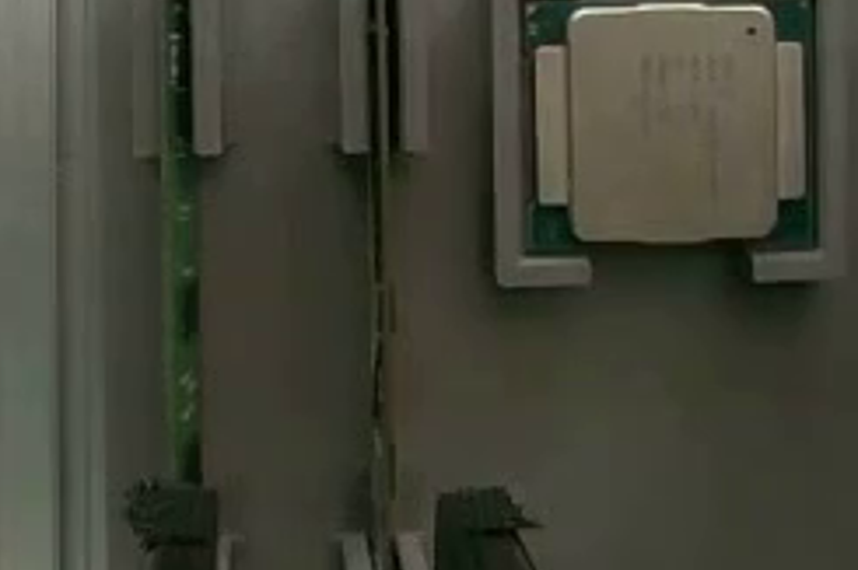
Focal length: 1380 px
- How wide does the hand have to open to take the square silver processor?
- Roughly 3.7 cm
- So how far away from us is the square silver processor in this picture?
- Roughly 24.9 cm
